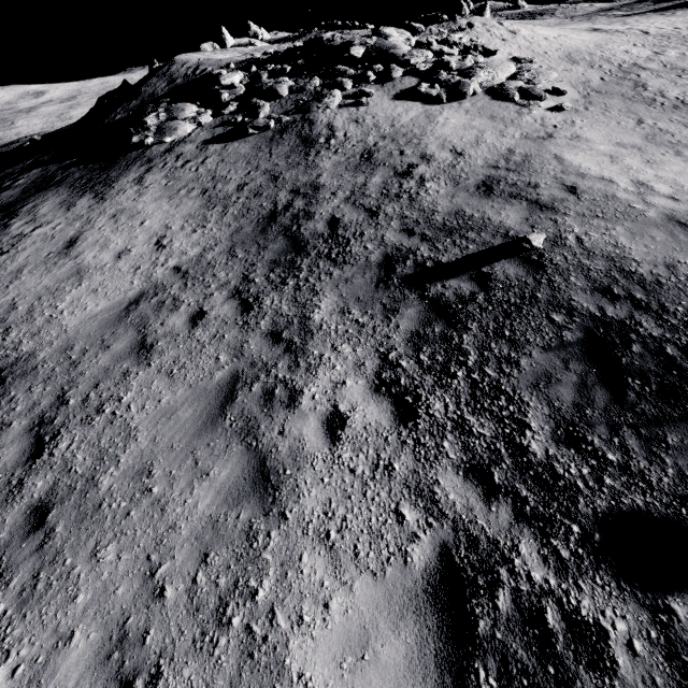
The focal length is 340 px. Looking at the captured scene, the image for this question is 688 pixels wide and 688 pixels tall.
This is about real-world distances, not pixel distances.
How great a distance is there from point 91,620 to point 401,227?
27.7 feet

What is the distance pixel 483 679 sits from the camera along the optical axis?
9.55 ft

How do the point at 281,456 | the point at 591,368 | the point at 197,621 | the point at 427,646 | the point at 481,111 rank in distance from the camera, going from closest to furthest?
the point at 427,646 → the point at 197,621 → the point at 281,456 → the point at 591,368 → the point at 481,111

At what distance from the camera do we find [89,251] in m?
9.57

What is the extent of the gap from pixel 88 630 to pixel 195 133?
53.0 ft

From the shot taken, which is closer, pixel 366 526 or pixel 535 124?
pixel 366 526

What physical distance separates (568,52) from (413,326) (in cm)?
2045

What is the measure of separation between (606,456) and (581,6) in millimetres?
91484

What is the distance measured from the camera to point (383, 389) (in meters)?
5.22

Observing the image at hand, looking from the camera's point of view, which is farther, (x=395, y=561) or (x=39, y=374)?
(x=39, y=374)

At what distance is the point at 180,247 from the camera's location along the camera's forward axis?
9336 millimetres

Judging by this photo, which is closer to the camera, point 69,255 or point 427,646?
point 427,646

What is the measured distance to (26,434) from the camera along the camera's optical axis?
5.71 metres

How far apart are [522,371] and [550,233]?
3.69 m

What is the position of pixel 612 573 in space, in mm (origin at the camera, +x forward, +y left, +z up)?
(3375, -2631, -2252)

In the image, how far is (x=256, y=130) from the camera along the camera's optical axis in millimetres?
13148

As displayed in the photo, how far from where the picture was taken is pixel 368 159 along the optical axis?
11.0 metres

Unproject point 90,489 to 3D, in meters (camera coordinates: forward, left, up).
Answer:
(4.79, 3.53, -2.03)

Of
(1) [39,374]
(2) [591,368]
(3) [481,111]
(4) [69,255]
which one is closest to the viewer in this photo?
(2) [591,368]

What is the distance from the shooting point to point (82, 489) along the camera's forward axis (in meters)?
4.82

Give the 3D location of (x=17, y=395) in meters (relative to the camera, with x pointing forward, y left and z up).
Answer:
(6.43, 6.09, -0.95)

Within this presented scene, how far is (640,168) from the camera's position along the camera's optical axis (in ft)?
29.7

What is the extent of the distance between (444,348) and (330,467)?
273 cm
